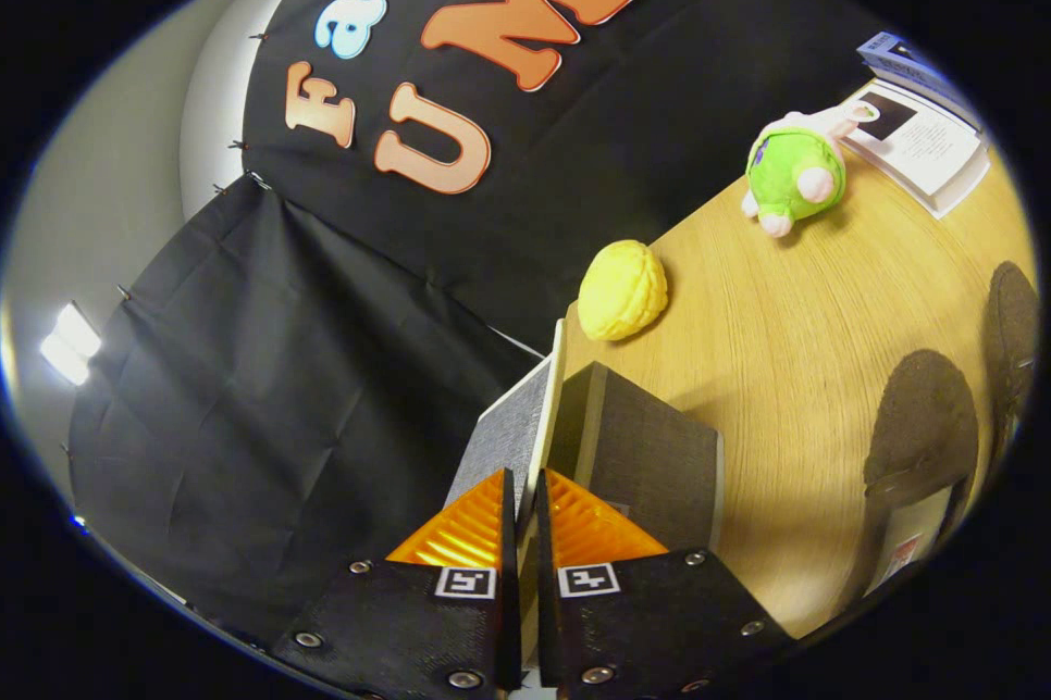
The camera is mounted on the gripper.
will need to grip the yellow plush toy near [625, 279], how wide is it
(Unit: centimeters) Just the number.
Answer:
12.6
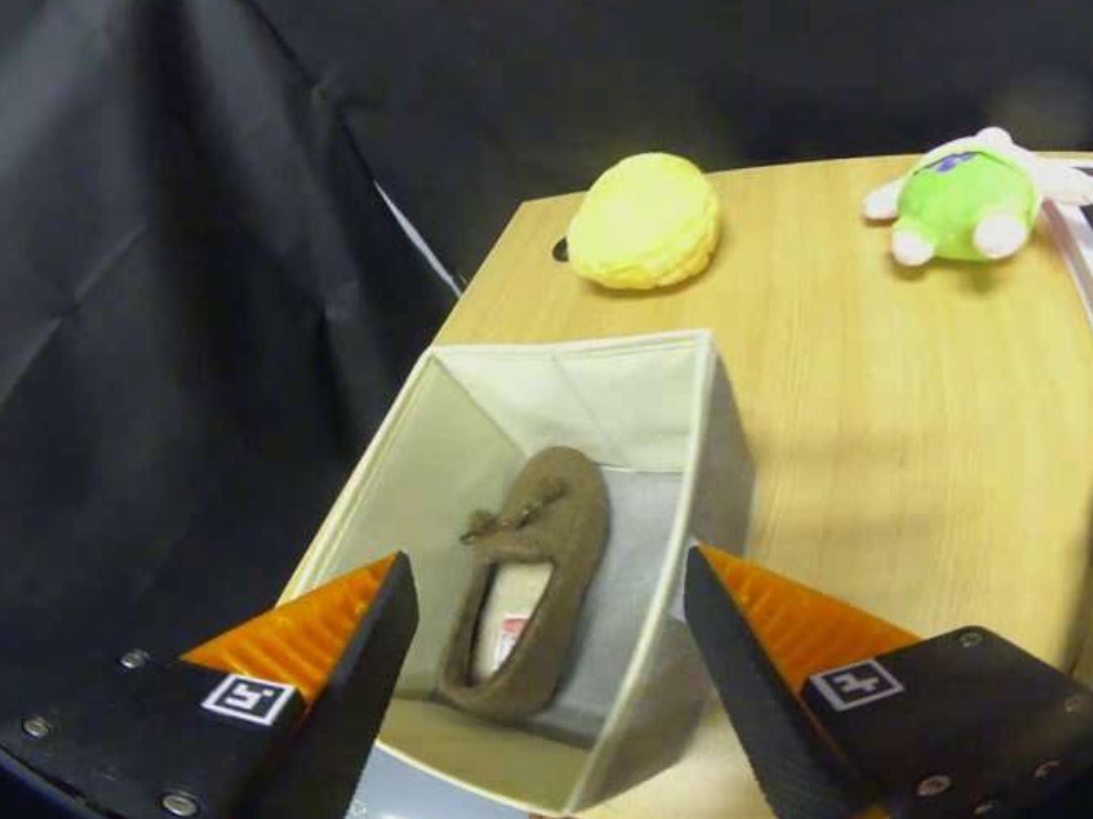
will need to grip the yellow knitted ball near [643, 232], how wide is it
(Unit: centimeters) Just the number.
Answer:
14.2
